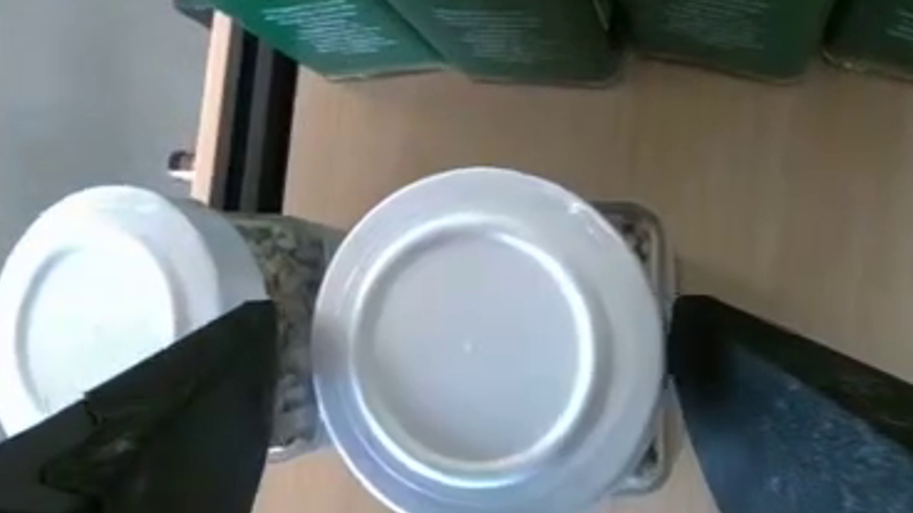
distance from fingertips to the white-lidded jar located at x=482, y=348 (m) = 0.016
